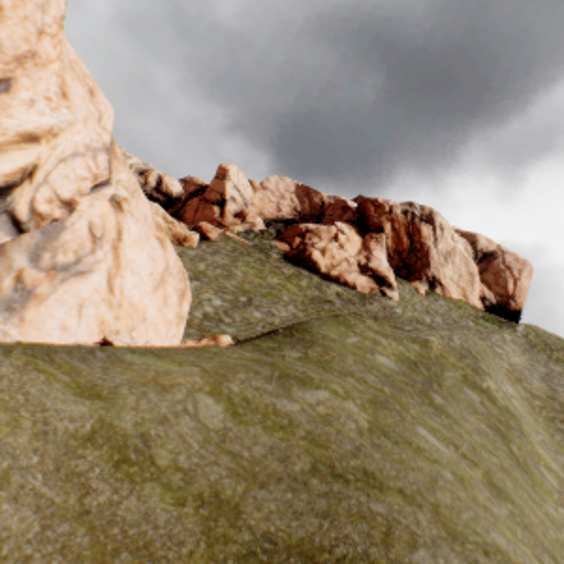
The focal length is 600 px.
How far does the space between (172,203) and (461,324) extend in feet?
133

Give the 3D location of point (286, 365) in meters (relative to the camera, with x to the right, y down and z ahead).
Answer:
(0.33, 2.43, 19.10)

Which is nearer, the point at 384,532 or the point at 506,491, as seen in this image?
the point at 384,532

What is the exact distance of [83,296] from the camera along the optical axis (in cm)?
1800

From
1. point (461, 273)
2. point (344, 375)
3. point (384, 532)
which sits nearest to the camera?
point (384, 532)

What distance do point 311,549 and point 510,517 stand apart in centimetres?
788

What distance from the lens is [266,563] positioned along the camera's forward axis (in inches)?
399

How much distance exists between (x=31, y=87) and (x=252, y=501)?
889cm

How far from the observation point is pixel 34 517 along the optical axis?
32.4 feet

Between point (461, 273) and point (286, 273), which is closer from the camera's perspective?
point (286, 273)

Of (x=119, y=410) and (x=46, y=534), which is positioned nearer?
(x=46, y=534)

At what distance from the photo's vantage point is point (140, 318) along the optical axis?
20.8 metres

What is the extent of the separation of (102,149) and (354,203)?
6073 centimetres

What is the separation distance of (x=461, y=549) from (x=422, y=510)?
129cm

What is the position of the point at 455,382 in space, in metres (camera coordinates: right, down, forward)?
(7.96, 4.43, 26.97)

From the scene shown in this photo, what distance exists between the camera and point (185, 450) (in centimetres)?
1259

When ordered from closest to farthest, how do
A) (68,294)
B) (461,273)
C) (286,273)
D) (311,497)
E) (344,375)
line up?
(311,497) < (68,294) < (344,375) < (286,273) < (461,273)

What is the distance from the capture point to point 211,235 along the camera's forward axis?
62.2 metres

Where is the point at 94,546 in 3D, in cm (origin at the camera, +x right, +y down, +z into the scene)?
(-248, 361, 973)

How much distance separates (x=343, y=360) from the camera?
2250 cm

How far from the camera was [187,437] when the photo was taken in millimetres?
12959

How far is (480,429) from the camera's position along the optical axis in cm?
2350

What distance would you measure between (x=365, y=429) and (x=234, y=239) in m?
49.8
